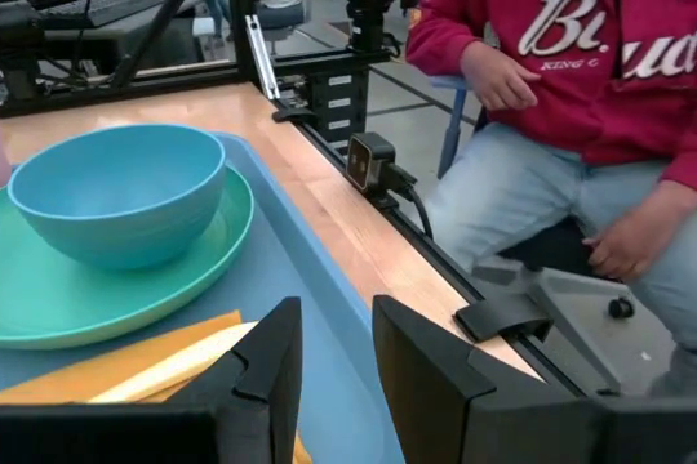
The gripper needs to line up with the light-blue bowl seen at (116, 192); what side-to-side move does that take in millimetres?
167 millimeters to the left, roughly.

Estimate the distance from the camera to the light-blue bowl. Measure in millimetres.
Its depth is about 367 millimeters.

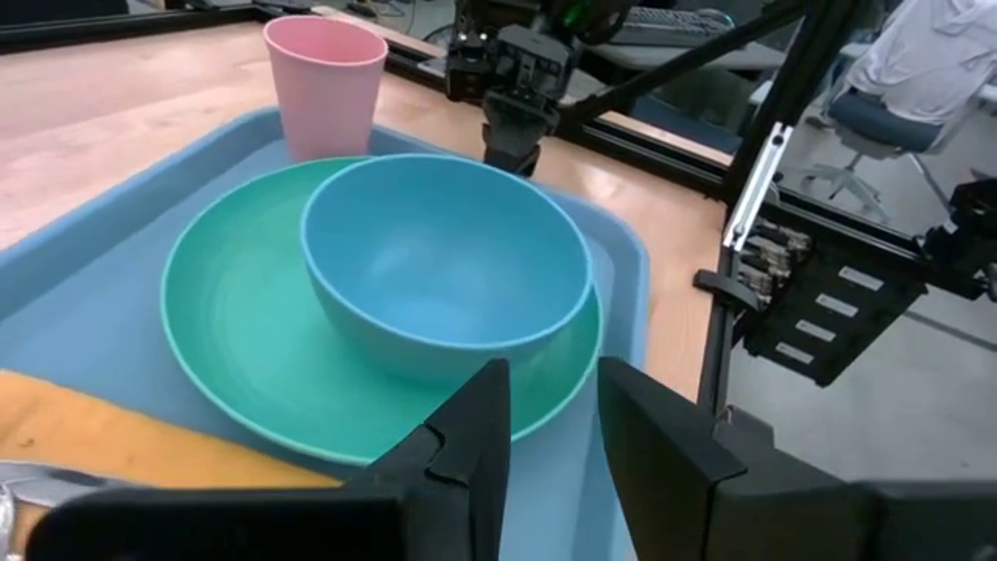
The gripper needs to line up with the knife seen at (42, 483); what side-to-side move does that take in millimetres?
196 millimeters to the left, roughly.

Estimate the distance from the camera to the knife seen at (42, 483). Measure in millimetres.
Its depth is about 202 millimeters.

